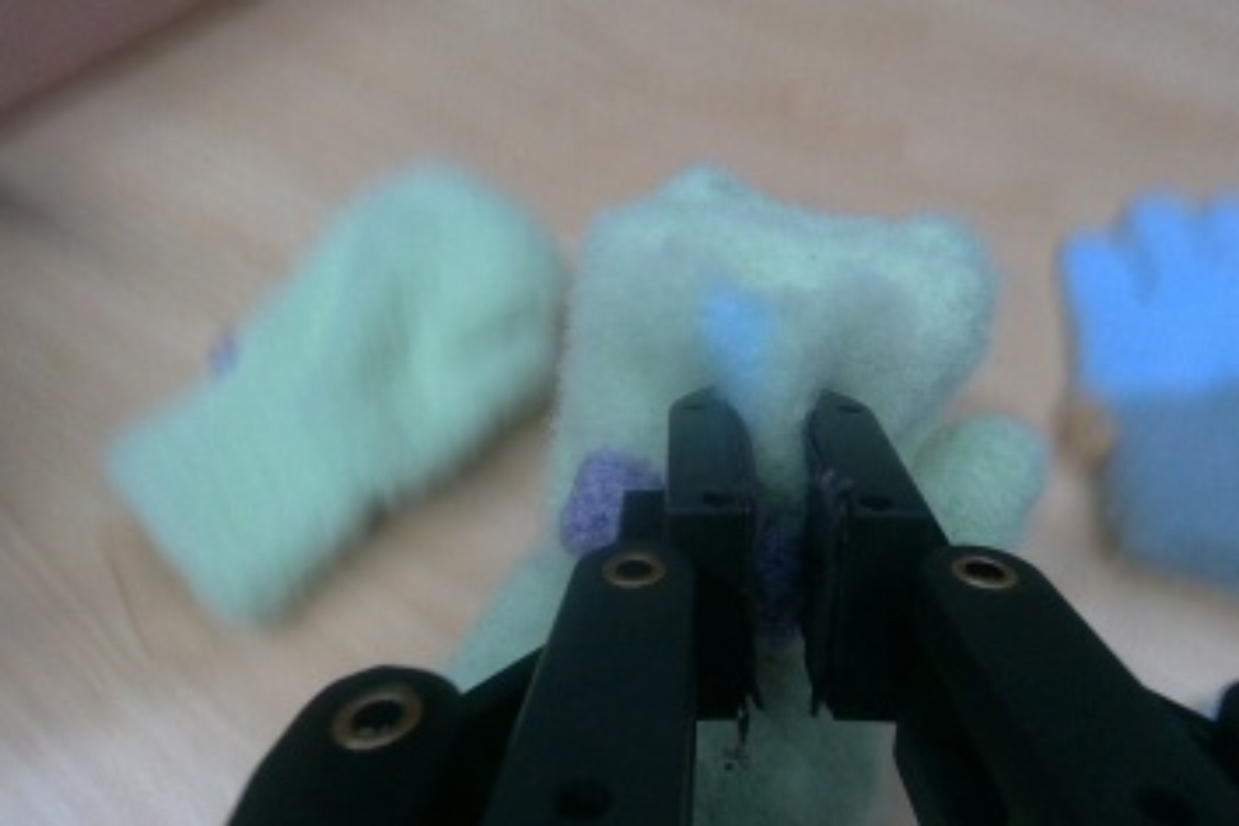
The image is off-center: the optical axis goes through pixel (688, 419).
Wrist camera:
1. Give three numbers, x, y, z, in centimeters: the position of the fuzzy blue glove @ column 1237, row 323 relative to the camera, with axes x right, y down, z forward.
(14.2, -2.5, 19.5)
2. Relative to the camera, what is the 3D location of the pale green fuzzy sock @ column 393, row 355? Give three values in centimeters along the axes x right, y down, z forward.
(-6.6, -1.4, 17.0)
